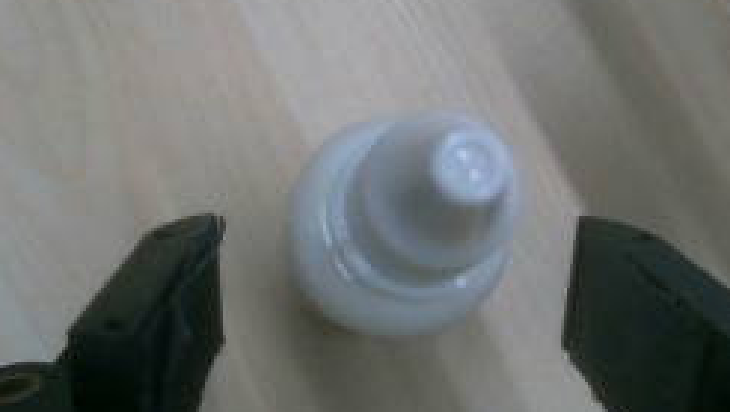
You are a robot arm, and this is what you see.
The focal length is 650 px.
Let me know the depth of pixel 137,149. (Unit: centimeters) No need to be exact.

13 cm.

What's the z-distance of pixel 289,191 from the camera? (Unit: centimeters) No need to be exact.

14 cm.

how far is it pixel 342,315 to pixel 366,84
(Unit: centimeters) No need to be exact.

5 cm.

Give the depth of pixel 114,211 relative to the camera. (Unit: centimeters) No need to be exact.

13 cm.

